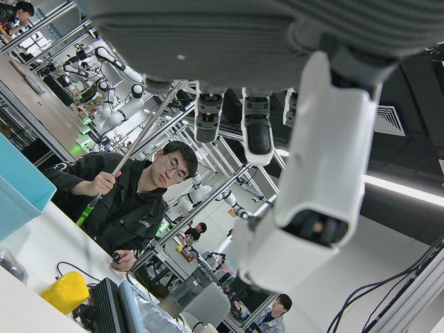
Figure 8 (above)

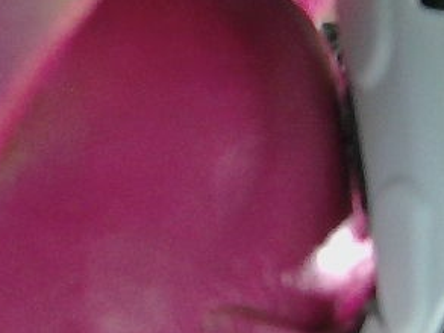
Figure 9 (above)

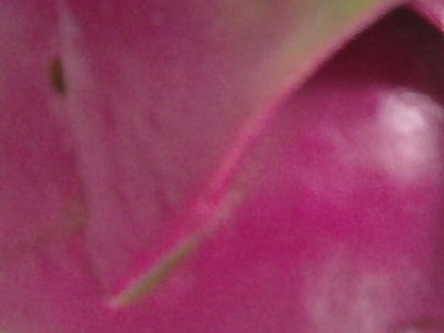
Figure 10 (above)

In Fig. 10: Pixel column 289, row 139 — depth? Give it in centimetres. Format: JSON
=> {"estimate_cm": 8.7}
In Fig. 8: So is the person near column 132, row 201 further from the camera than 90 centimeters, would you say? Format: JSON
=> {"estimate": true}
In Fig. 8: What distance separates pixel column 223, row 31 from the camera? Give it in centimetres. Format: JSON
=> {"estimate_cm": 8.5}
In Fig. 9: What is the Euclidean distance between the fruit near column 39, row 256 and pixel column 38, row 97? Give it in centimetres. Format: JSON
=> {"estimate_cm": 2.2}
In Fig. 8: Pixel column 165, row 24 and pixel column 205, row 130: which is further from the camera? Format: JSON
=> {"estimate": "pixel column 205, row 130"}
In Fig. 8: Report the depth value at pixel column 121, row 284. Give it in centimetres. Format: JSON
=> {"estimate_cm": 79.8}
